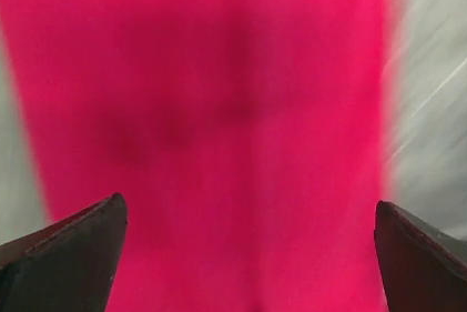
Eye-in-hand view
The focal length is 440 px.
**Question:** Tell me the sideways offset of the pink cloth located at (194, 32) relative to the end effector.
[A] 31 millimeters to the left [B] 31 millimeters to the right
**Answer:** [A] 31 millimeters to the left

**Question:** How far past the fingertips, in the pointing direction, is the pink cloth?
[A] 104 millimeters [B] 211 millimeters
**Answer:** [A] 104 millimeters

